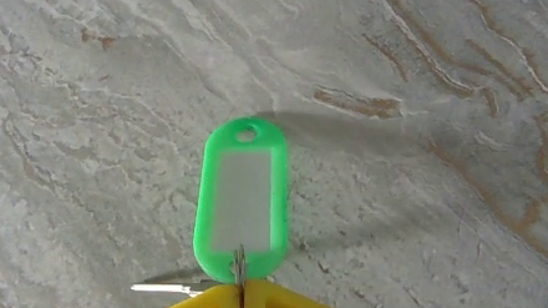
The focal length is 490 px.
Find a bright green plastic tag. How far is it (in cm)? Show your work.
Location: (243, 171)
Endpoints: (198, 200), (287, 200)
Apparent span = 287 - 198 = 89 px
Physical span ≈ 2.2 cm
Depth = focal length × physical span / apparent span = 490 × 2.2 / 89 = 12.1 cm
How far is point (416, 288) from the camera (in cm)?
12.4
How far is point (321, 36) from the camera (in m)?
0.142
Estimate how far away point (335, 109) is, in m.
0.137
